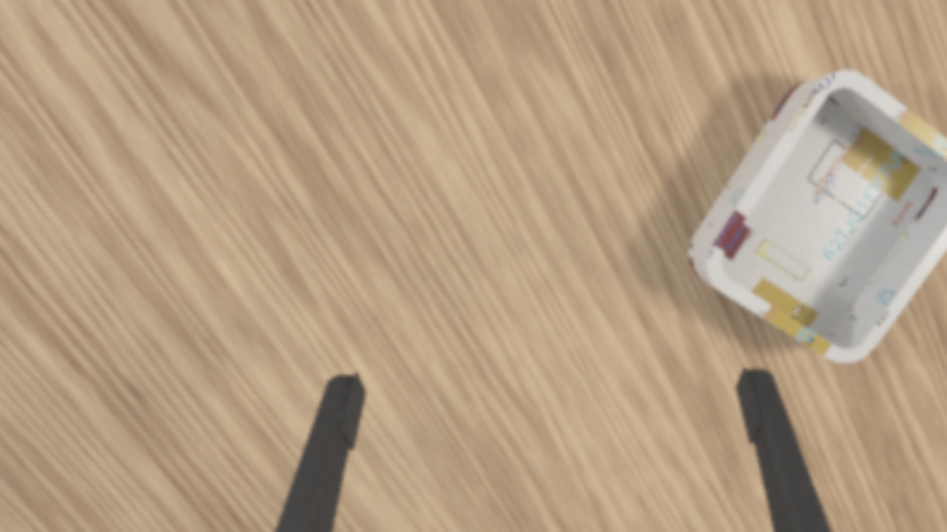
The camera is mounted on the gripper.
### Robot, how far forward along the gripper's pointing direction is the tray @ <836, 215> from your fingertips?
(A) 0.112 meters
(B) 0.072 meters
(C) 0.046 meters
(A)

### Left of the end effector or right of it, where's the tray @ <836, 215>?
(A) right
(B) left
(A)

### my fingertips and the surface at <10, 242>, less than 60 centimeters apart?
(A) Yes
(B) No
(A)

